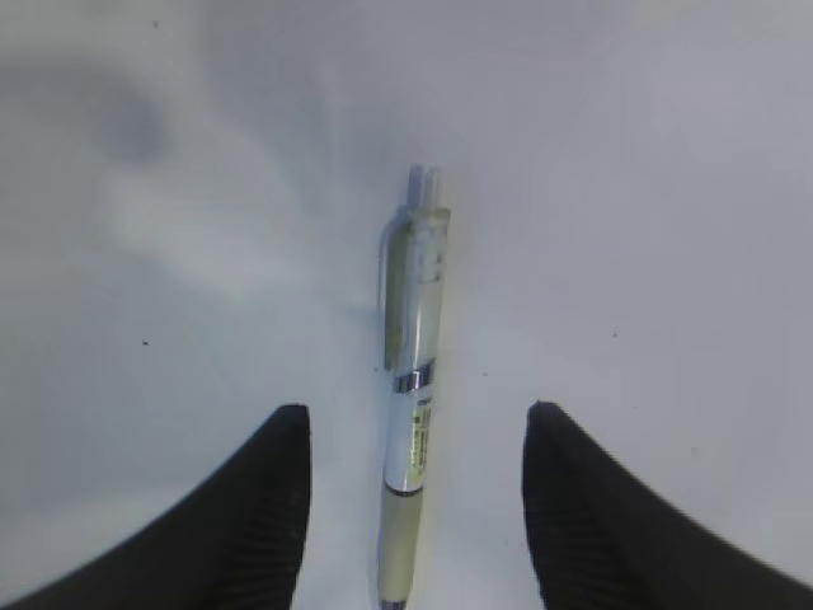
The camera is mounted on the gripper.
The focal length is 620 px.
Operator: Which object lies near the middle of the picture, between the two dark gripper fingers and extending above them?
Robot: A pen
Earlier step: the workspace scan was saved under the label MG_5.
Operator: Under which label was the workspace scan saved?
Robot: MG_5
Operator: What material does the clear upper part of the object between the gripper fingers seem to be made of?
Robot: Clear plastic
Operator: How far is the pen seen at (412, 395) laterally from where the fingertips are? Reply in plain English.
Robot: From here, 1 millimeter left.
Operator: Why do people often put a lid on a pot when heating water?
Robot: A lid traps heat and steam, so the water boils faster.
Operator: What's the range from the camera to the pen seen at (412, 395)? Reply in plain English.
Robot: It's about 175 millimeters away.
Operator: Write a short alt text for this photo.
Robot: A translucent click pen lies on a pale surface between two dark gripper fingers.
